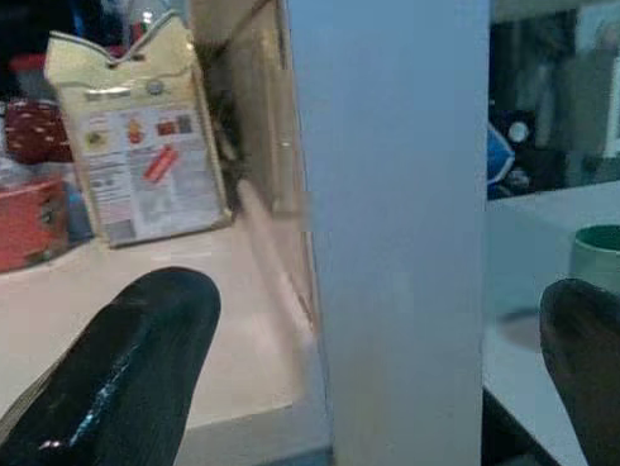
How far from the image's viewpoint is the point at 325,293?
0.24 m

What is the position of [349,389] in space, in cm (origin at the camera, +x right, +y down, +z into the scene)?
(2.0, 7.7, 25.2)

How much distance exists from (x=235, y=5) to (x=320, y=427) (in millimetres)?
217

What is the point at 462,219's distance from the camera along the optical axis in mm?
246

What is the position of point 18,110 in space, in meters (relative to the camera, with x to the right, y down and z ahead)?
(-0.313, -0.131, 0.572)

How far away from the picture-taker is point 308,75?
0.22 m

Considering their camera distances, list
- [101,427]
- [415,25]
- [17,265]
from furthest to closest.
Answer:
1. [17,265]
2. [415,25]
3. [101,427]

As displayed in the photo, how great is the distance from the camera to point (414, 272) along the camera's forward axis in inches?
9.74

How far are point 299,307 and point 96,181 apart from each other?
0.29 meters

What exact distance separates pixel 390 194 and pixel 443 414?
12.5 cm

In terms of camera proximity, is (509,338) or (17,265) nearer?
(509,338)

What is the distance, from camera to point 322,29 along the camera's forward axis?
0.698 ft

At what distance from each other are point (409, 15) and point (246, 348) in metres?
0.20

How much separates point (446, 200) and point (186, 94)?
13.62 inches

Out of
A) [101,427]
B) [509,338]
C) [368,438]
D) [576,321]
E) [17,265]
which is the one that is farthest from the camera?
[17,265]

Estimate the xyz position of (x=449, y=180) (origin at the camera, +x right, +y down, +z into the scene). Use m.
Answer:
(0.066, -0.025, 0.239)

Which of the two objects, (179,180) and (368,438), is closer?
(368,438)

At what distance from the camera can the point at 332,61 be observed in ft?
0.71

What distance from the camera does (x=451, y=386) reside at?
26.8 cm

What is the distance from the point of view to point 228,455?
23.1cm

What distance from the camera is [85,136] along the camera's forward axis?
1.640 feet

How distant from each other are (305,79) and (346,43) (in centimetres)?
2.2
